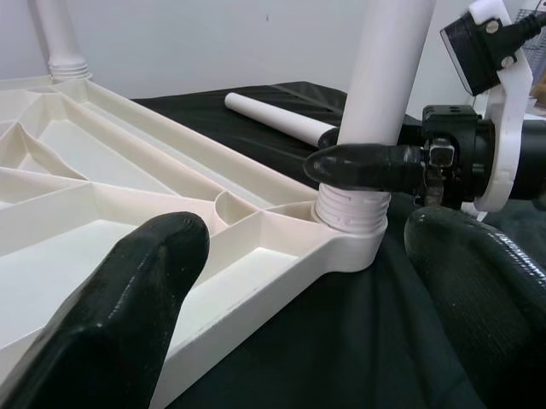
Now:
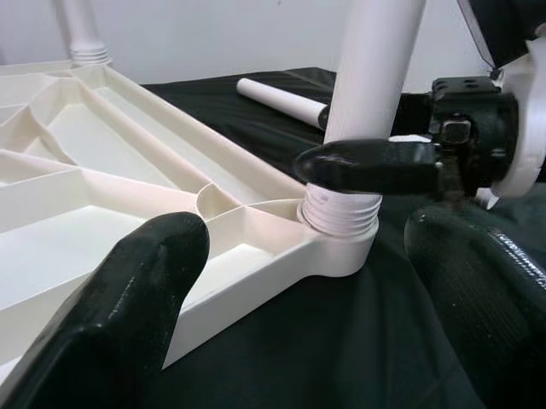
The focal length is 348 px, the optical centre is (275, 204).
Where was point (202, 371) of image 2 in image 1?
[239, 370]
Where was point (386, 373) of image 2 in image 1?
[414, 358]
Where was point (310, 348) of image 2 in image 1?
[339, 341]
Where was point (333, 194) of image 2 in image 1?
[345, 193]
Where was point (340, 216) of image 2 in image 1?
[353, 214]
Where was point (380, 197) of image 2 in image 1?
[388, 193]
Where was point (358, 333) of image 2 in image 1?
[382, 323]
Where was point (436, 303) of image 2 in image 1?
on the gripper
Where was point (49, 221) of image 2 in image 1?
[62, 237]
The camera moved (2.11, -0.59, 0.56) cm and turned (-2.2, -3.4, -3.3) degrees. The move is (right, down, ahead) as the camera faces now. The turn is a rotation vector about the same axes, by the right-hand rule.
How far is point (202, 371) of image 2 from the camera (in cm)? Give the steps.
Match in image 1: (239, 370)
Lens distortion: small
Corrected for the turn = (239, 370) rotated by (2.2, 3.4, 3.3) degrees = (251, 351)
Disparity in x = 251 - 202 = 49 px
Pixels from centre = 251 - 275 = -24 px
Depth = (focal length * move right - pixels from centre * move ahead) / disparity = (348 * 2.11 - (-24) * 0.56) / 49 = (734.28 - (-13.44)) / 49 = 747.72 / 49 = 15.3 cm
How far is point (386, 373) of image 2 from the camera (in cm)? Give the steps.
Match in image 1: (414, 358)
Lens distortion: small
Corrected for the turn = (414, 358) rotated by (2.2, 3.4, 3.3) degrees = (427, 354)
Disparity in x = 427 - 386 = 41 px
Pixels from centre = 427 - 275 = 152 px
Depth = (focal length * move right - pixels from centre * move ahead) / disparity = (348 * 2.11 - 152 * 0.56) / 41 = (734.28 - 85.12) / 41 = 649.16 / 41 = 15.8 cm
